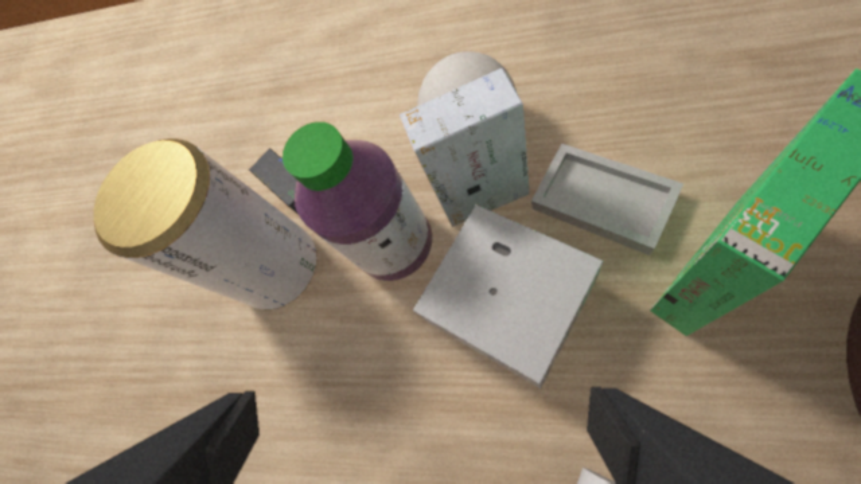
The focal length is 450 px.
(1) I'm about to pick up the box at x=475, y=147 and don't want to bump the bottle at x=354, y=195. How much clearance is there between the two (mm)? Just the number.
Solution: 13
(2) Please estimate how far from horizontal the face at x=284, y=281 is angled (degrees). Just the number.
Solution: 90
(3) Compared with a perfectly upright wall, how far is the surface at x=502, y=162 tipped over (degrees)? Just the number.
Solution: 0
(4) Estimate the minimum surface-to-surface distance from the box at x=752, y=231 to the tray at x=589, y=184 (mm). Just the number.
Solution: 19
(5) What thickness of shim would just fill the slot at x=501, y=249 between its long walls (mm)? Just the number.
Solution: 6
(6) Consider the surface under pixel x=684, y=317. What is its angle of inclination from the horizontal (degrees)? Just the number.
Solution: 90
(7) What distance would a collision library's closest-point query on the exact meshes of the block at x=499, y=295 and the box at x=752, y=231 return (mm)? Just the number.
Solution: 33
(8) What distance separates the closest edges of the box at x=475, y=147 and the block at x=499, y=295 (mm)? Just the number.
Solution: 12
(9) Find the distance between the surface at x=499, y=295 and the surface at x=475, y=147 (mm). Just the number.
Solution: 80
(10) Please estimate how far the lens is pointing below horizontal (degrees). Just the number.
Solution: 65
